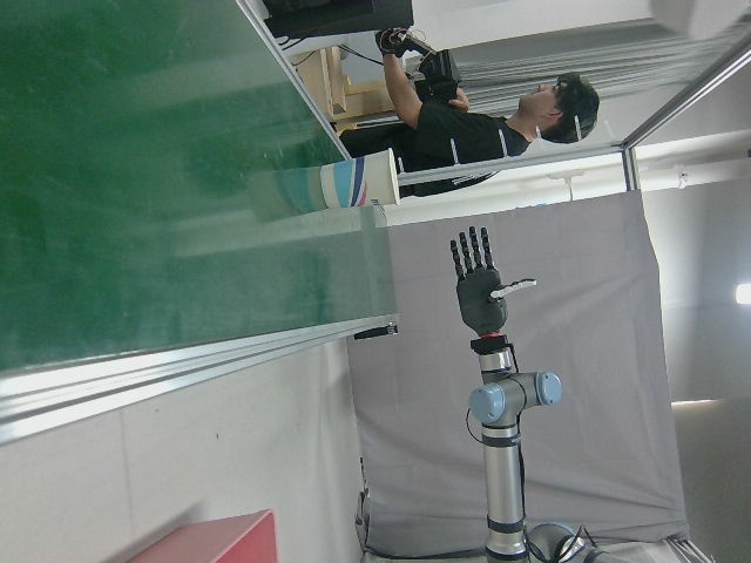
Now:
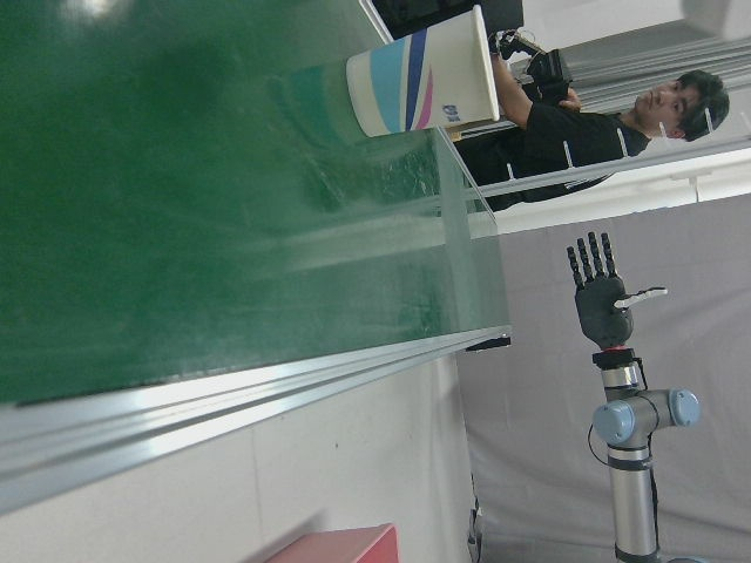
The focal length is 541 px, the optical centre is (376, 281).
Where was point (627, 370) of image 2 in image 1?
[501, 354]
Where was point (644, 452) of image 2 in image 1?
[513, 429]
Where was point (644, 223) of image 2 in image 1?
[521, 219]
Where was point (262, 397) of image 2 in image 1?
[104, 389]
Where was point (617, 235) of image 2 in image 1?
[497, 229]
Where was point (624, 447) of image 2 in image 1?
[496, 426]
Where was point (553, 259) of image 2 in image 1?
[439, 251]
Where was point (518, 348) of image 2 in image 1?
[406, 336]
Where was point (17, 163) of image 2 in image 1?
out of view
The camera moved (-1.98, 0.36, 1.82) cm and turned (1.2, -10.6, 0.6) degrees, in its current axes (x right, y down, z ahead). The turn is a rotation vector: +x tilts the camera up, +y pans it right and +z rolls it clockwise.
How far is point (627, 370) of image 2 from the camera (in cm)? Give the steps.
Match in image 1: (501, 354)
Lens distortion: small
Corrected for the turn = (501, 354) rotated by (-1.2, 10.6, -0.6) degrees = (614, 369)
Parallax in x = 614 − 627 = -13 px
Pixels from centre = 614 − 376 = 238 px
Depth = (focal length × move right − pixels from centre × move ahead) / parallax = (541 × (-1.98) − 238 × 1.82) / (-13) = (-1071.18 − 433.16) / (-13) = -1504.34 / (-13) = 115.7 cm
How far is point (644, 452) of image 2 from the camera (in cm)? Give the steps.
Match in image 1: (513, 429)
Lens distortion: small
Corrected for the turn = (513, 429) rotated by (-1.2, 10.6, -0.6) degrees = (629, 450)
Parallax in x = 629 − 644 = -15 px
Pixels from centre = 629 − 376 = 253 px
Depth = (focal length × move right − pixels from centre × move ahead) / parallax = (541 × (-1.98) − 253 × 1.82) / (-15) = (-1071.18 − 460.46) / (-15) = -1531.64 / (-15) = 102.1 cm
